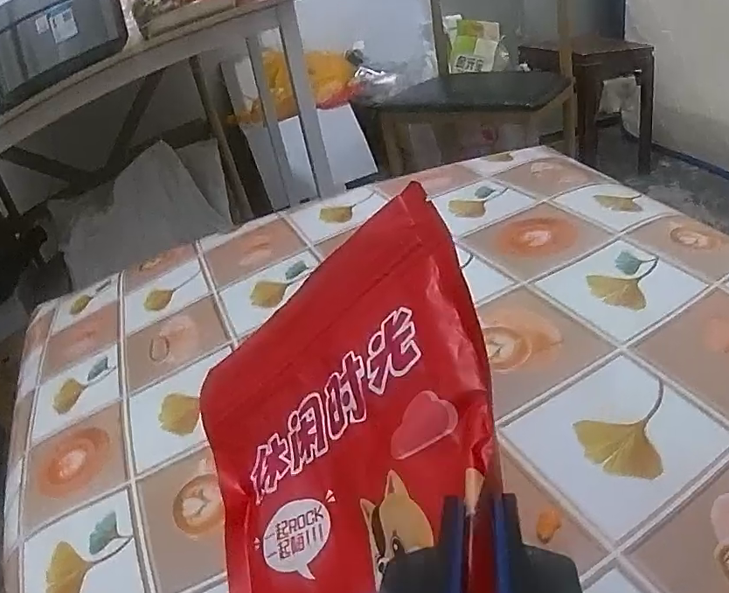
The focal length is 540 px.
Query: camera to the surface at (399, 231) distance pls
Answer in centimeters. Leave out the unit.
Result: 17.5
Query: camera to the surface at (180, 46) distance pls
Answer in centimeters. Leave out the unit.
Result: 81.6
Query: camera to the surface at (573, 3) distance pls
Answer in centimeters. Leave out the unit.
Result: 170.6
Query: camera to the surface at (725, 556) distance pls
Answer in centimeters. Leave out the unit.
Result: 17.1
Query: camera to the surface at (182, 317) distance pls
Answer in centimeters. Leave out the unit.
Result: 47.0
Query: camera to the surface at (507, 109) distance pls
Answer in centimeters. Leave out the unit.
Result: 106.9
